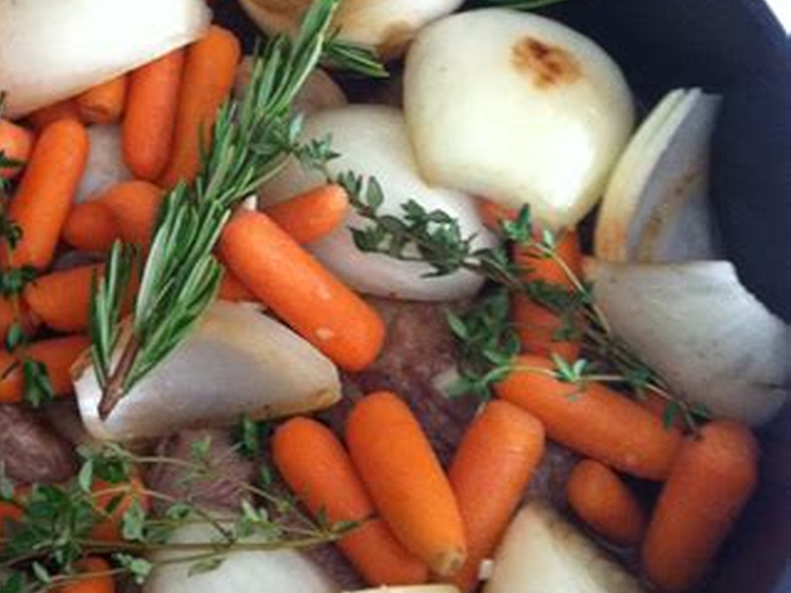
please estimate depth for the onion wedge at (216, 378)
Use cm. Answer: 58.1 cm.
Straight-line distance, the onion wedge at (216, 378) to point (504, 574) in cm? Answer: 8.5 cm.
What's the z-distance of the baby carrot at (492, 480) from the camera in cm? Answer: 57.1 cm.
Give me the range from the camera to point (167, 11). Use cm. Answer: 64.1 cm.
